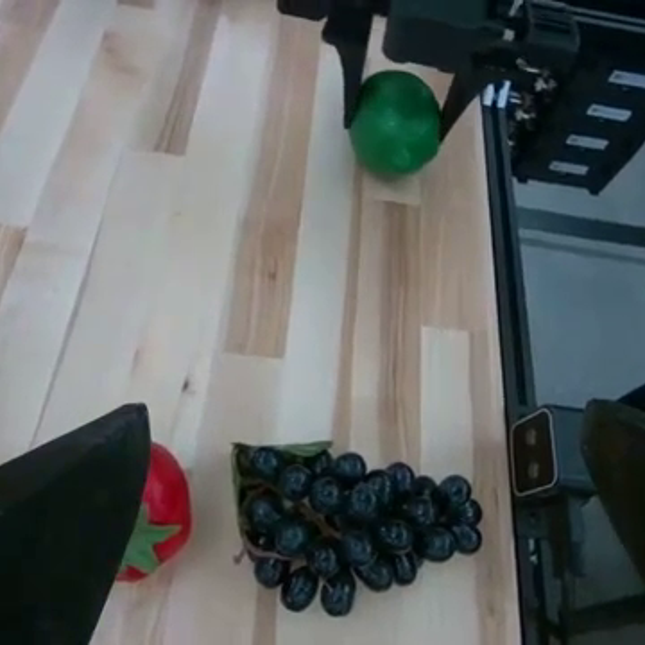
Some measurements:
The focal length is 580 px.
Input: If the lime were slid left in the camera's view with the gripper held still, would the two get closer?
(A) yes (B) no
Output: (A)
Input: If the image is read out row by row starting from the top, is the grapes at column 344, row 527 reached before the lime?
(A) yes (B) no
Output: (B)
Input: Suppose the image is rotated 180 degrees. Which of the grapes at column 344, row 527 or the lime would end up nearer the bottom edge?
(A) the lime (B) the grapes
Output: (A)
